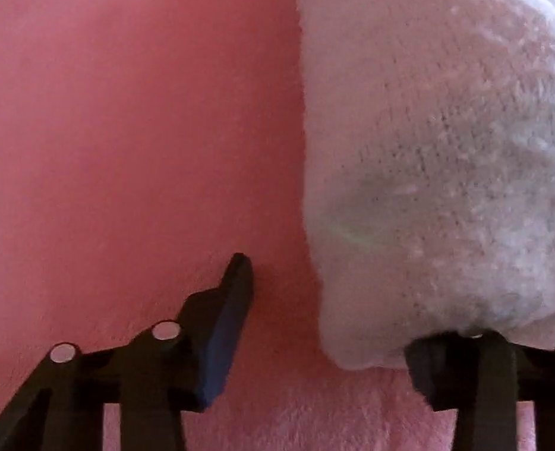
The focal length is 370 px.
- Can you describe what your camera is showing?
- My dark gripper fingers are at the bottom of the view, with the right one up against a pale, fuzzy piece of knit fabric resting on a soft pink surface.
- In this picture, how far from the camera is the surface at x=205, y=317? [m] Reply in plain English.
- Close to 0.094 m.
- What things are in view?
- A pale, fluffy knit fabric item, a pink cloth surface, and the dark fingers of my gripper.
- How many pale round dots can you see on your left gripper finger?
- Two.
